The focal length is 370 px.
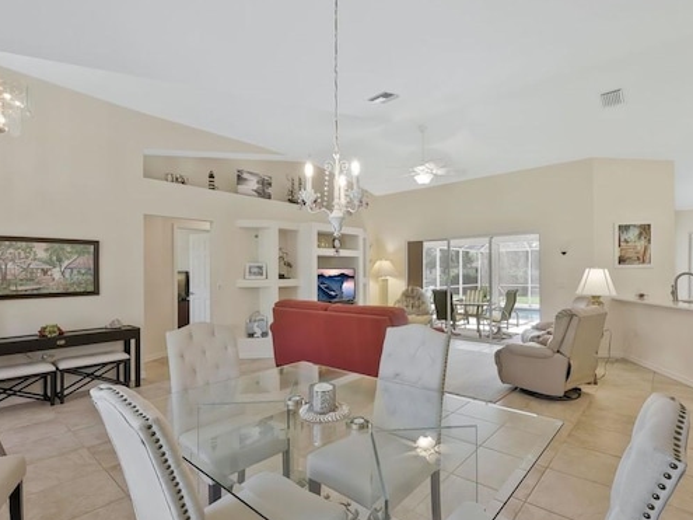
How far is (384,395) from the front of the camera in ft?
7.88

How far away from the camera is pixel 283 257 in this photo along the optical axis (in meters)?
6.71

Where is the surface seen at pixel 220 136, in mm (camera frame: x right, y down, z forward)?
(-1878, -1852, 5879)

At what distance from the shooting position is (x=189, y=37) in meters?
3.01

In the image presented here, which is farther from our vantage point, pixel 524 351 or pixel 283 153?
pixel 283 153

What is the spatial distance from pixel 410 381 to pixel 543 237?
456 centimetres

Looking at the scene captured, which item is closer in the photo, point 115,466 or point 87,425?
point 115,466

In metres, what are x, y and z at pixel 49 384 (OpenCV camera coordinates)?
(-3.13, 1.34, 4.15)

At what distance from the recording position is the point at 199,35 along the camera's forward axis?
9.79 ft

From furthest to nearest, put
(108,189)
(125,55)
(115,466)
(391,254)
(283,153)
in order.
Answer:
(391,254) > (283,153) > (108,189) > (125,55) > (115,466)

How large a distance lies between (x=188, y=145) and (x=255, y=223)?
1.42 metres

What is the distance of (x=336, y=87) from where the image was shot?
11.8 feet

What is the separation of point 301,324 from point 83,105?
140 inches

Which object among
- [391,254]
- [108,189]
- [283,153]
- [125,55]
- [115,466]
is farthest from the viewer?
[391,254]

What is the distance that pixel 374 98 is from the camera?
4.00 metres

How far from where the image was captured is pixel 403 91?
12.6 feet

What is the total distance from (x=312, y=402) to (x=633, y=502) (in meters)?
1.61

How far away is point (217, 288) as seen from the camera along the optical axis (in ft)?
19.4

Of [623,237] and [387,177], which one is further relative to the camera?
[387,177]

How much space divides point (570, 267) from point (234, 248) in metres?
5.35

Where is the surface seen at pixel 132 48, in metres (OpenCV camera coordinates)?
(-1.69, -1.67, 3.17)

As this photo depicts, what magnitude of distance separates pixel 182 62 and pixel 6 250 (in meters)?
2.72

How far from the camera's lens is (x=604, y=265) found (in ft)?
17.5
